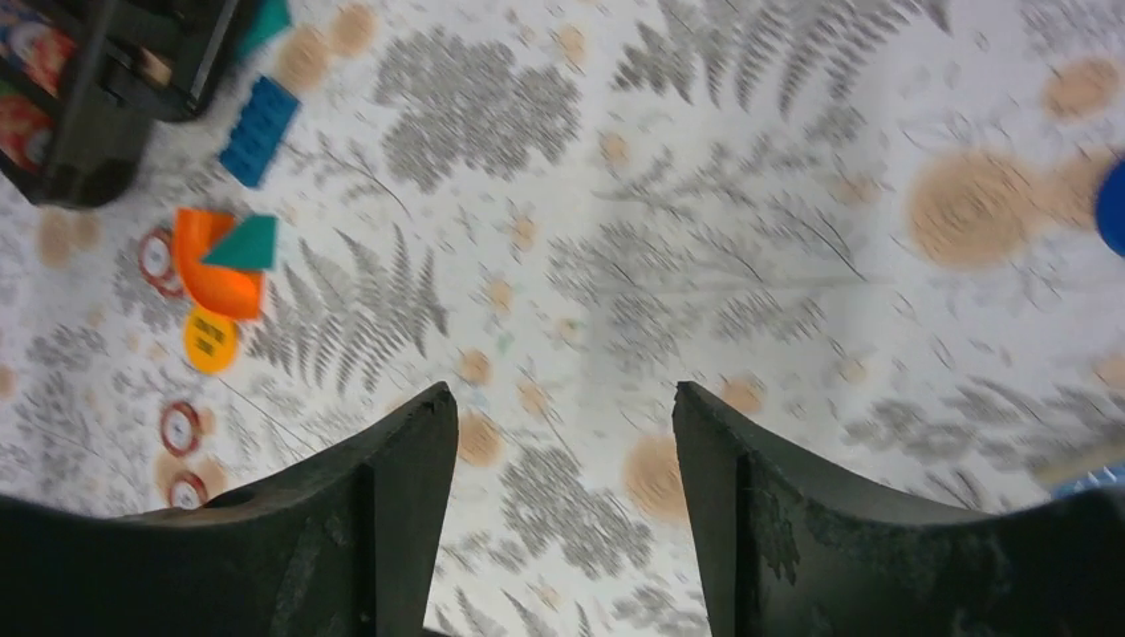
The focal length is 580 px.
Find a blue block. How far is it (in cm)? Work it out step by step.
Pixel: (267, 113)
Opposite edges: (235, 177), (280, 87)
Size in the image = sqrt((280 - 235)**2 + (177 - 87)**2) = 101 px
True size ~ 6.4 cm
Depth = focal length * true size / size in the image = 580 * 6.4 / 101 = 36.8 cm
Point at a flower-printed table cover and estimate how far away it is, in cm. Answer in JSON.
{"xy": [618, 198], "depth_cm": 28.0}
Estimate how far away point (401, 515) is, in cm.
10.1
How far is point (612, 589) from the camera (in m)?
0.29
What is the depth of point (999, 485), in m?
0.23
